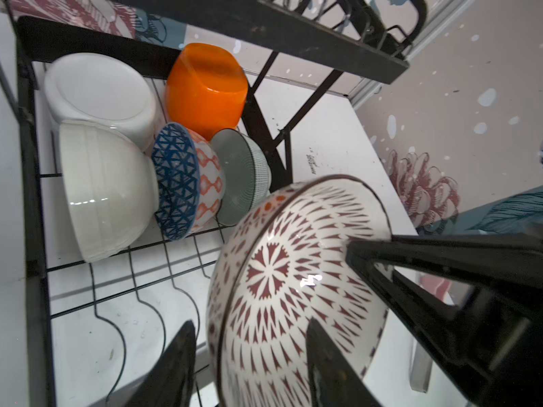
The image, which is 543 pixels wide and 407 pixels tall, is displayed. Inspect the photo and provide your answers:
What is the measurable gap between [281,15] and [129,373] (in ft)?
0.954

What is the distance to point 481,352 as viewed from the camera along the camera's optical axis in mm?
113

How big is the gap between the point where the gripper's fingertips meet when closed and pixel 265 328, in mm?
49

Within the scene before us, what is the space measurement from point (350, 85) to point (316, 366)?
0.807 meters

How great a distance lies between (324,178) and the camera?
0.336 ft

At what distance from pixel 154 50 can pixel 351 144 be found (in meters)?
0.499

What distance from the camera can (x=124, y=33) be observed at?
376mm

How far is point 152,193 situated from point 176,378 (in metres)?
0.161

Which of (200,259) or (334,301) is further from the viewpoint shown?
(200,259)

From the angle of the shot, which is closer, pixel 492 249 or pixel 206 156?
pixel 492 249

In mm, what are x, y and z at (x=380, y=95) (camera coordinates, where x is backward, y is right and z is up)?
(-732, 332, 312)

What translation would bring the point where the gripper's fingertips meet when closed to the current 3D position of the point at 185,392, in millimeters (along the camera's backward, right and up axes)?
(18, -20, -12)

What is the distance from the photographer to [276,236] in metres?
0.142

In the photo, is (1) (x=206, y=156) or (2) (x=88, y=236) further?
(1) (x=206, y=156)

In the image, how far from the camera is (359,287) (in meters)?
0.155

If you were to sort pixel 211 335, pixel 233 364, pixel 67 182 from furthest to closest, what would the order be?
1. pixel 67 182
2. pixel 233 364
3. pixel 211 335

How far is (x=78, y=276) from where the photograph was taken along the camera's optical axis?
21.3cm

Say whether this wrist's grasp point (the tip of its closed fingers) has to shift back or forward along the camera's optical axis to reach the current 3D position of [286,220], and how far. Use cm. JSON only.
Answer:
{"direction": "forward", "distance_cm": 4.5}

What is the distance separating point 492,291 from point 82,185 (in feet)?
0.750

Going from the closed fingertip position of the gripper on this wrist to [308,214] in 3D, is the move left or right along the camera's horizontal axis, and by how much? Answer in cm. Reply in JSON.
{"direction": "right", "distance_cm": 3.2}

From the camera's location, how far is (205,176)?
0.205 metres

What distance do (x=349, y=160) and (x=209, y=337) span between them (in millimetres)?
567

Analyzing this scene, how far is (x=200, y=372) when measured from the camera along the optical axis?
238mm

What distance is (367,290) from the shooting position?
0.155m

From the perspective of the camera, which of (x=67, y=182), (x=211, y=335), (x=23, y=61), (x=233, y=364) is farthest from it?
(x=23, y=61)

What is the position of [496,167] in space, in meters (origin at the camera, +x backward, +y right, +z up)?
(-0.554, 0.494, 0.075)

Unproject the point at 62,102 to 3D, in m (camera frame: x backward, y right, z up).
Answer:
(-0.193, -0.195, 0.087)
